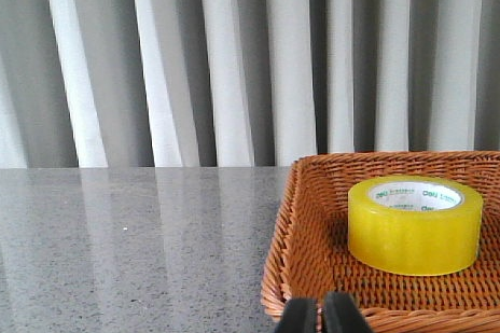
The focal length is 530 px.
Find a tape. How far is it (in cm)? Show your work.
Location: (414, 225)
Opposite edges: (348, 221), (481, 230)
Span in pixels = sqrt((481 - 348)**2 + (230 - 221)**2) = 133 px
Actual span ~ 10.9 cm
Distance = focal length * actual span / span in pixels = 530 * 10.9 / 133 = 43.4 cm
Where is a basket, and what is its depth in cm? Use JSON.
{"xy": [446, 331], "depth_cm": 25.5}
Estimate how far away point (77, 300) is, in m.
0.415
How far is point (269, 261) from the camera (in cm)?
31.9
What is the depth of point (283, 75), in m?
0.749
